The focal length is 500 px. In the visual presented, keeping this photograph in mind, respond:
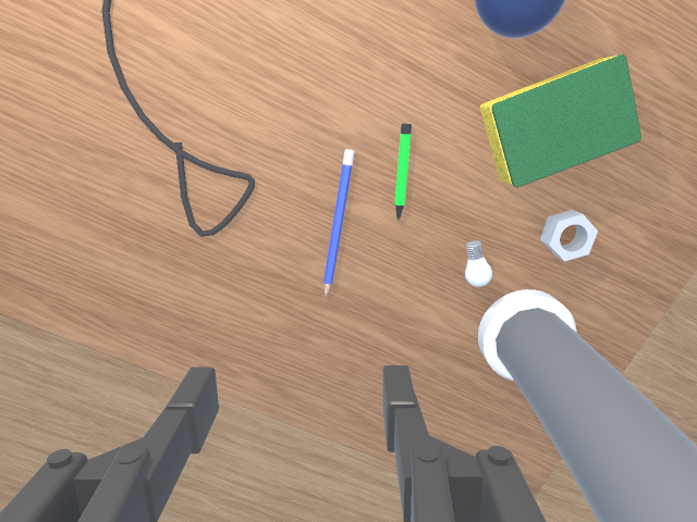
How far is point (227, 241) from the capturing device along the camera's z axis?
44.7cm

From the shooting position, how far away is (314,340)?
480 mm

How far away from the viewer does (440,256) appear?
0.461 metres

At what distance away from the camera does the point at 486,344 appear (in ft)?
1.540

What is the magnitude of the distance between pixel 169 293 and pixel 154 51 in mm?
206

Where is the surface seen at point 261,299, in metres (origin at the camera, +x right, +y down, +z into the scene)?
(-0.081, 0.036, 0.465)

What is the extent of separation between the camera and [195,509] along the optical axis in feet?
4.250

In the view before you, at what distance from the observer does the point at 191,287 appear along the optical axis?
0.458 meters

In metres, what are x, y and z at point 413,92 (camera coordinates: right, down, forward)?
(0.054, -0.141, 0.418)

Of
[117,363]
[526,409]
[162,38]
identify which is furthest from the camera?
[117,363]

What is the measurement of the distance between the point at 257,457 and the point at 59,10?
1.114m

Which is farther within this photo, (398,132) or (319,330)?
(319,330)

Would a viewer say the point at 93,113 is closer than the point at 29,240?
Yes

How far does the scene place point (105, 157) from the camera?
0.420 meters

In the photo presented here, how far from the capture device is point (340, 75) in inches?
16.17

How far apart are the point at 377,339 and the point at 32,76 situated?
0.370 meters

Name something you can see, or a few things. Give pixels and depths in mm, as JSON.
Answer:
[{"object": "pencil", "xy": [338, 219], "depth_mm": 438}, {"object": "nut", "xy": [578, 240], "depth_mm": 454}, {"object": "sponge", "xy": [562, 121], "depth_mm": 395}, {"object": "bulb", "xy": [477, 265], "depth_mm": 444}, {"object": "pen", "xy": [402, 169], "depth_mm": 427}]

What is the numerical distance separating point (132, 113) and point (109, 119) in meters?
0.020
